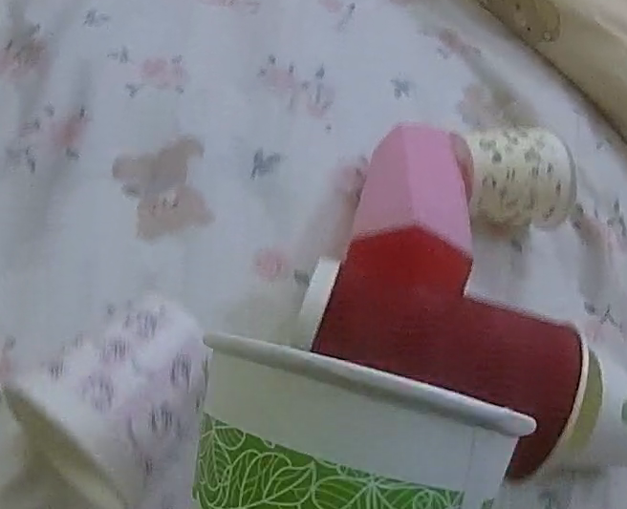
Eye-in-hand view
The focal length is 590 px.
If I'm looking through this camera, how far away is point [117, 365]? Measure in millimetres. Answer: I'd say 201 millimetres.
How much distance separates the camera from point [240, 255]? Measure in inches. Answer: Roughly 12.0 inches from the viewpoint.
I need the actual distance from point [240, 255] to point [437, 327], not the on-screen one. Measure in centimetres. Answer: Best guess: 11.3 centimetres.
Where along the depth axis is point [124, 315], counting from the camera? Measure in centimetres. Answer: Close to 22.4 centimetres.
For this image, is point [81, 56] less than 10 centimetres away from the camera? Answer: No
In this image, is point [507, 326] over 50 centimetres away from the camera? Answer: No
